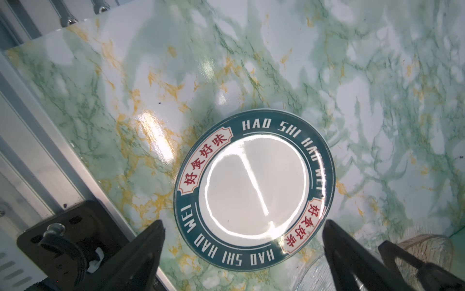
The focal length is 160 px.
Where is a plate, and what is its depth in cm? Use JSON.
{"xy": [254, 190], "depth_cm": 19.5}
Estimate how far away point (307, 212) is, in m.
0.207
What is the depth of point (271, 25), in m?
0.160
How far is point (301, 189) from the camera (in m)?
0.204
